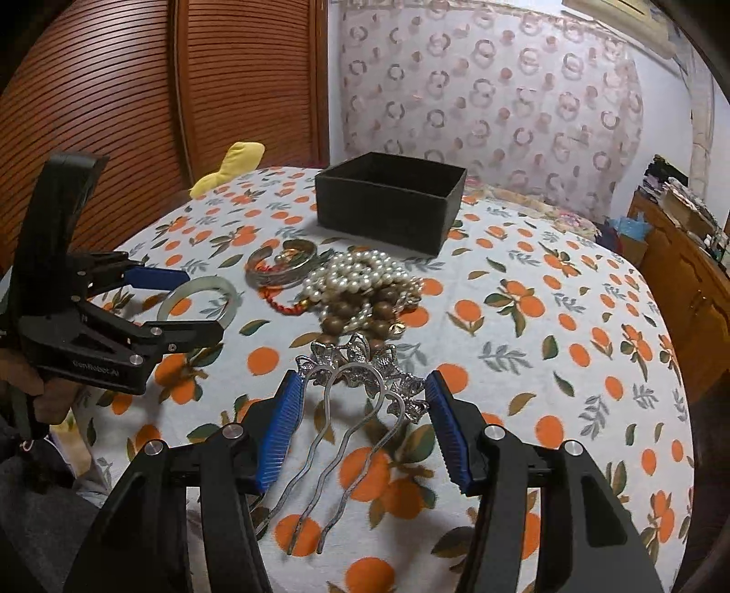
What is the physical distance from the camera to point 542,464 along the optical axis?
6.1 centimetres

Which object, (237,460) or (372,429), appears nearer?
(237,460)

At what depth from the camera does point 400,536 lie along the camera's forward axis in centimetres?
9.3

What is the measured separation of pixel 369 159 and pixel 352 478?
342 mm

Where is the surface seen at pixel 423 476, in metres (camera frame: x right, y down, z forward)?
(0.028, 0.080, 0.115)

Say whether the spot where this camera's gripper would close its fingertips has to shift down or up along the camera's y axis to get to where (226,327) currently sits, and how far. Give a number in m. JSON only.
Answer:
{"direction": "up", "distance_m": 0.023}

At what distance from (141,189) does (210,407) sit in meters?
0.850

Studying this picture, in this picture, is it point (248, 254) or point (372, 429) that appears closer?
point (372, 429)

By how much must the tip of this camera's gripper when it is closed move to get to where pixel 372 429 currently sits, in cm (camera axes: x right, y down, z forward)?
(0.3, 2.5, 0.5)

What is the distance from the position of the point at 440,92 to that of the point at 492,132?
472 mm

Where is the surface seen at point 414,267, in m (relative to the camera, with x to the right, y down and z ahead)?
(0.043, -0.034, 0.233)

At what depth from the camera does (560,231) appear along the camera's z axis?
30.8 centimetres

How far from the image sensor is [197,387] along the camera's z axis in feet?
0.479

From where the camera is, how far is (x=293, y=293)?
8.20 inches

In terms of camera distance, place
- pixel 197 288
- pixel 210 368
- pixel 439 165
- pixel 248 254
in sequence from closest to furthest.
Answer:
pixel 210 368, pixel 197 288, pixel 248 254, pixel 439 165

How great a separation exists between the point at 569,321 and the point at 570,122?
203.9 centimetres

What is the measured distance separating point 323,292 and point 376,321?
0.156 feet

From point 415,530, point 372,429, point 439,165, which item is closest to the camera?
point 415,530

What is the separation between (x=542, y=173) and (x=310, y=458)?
2.201 metres

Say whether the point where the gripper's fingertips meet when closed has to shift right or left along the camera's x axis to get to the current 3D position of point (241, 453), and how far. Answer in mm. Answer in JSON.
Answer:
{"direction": "left", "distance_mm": 37}

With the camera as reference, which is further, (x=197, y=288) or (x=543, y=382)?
(x=197, y=288)

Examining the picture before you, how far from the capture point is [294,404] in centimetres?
10.4

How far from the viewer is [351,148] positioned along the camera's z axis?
2122mm

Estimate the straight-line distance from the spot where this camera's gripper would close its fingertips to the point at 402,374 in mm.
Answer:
20

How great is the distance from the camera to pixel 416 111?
66.73 inches

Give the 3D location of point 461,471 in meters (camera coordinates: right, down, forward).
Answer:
(0.027, 0.045, 0.065)

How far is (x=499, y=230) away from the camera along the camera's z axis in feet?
0.969
